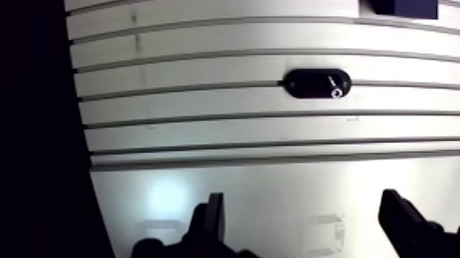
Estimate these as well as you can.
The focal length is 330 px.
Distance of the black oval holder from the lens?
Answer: 47.4 cm
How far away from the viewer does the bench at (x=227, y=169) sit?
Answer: 53.5 cm
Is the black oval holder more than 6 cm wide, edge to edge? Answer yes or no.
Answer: no
